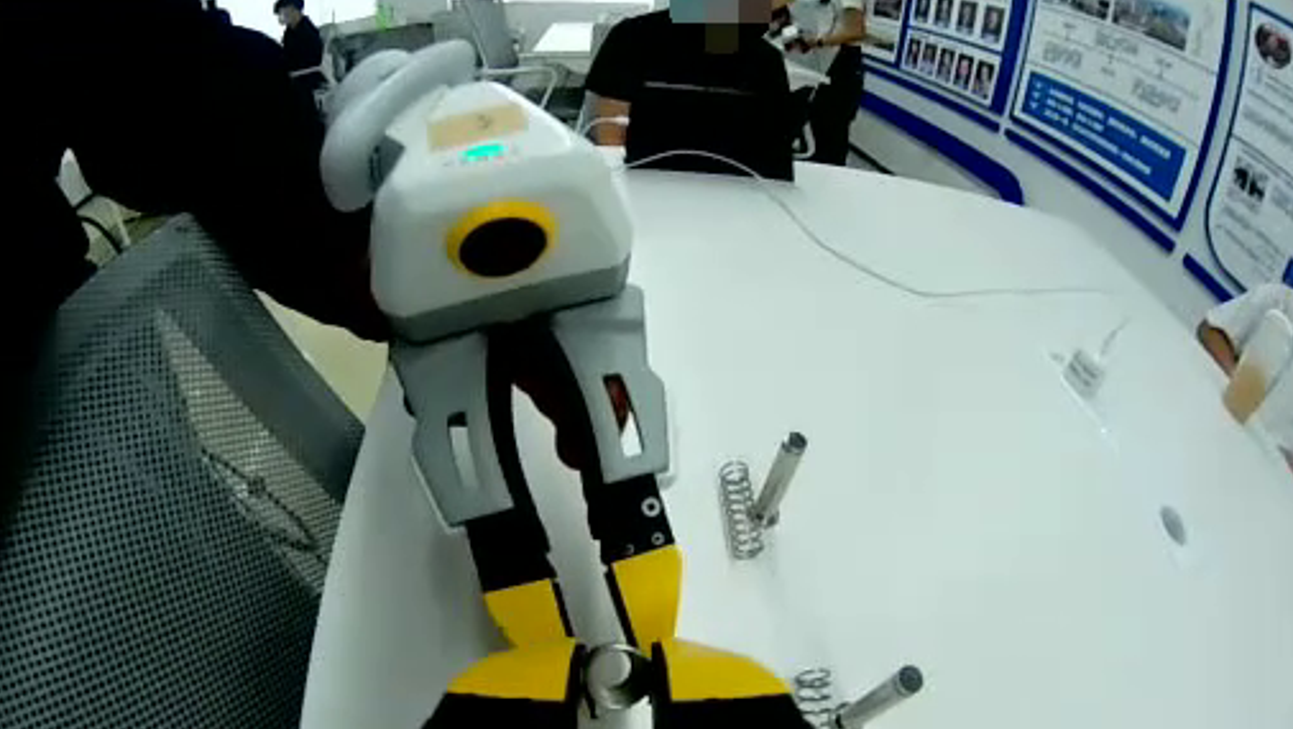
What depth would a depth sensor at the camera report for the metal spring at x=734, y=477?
11.0 in.
